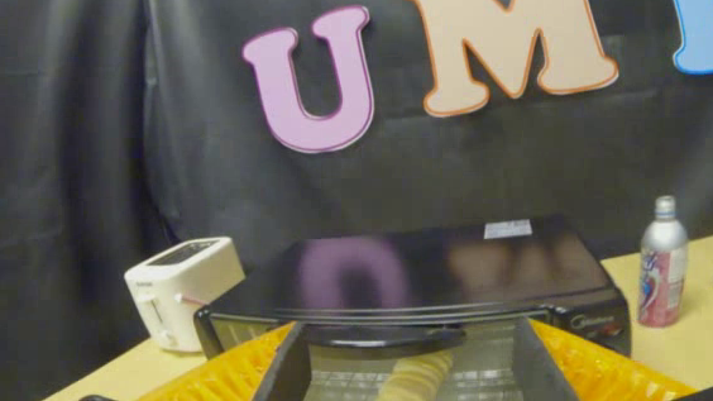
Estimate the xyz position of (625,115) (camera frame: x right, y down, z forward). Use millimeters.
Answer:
(465, -163, 598)

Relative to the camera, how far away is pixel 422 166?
74.9 centimetres

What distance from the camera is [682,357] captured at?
0.341 m

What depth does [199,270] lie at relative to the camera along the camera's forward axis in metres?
0.639

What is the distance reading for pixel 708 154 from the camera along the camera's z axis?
55.6 centimetres

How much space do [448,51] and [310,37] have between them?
0.281 metres

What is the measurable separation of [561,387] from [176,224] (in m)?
1.035

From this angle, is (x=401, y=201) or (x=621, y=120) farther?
(x=401, y=201)

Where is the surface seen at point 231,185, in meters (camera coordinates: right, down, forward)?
(-0.284, -0.035, 0.914)

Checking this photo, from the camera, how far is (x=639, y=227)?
64.1 cm

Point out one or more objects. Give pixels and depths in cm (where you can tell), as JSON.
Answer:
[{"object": "white toaster", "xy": [181, 290], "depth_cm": 55.7}, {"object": "dark handle", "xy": [387, 338], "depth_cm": 25.3}, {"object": "food", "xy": [415, 385]}, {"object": "oven", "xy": [415, 287], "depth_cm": 31.2}, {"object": "bottle", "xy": [663, 262], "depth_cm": 39.7}]

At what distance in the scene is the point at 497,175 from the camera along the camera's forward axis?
2.316ft

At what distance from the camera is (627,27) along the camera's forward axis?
0.548 m

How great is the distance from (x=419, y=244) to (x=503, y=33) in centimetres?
47.4

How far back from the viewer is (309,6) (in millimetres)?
746

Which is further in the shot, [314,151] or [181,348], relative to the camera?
[314,151]

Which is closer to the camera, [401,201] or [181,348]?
[181,348]

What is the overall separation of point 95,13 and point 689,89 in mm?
1335
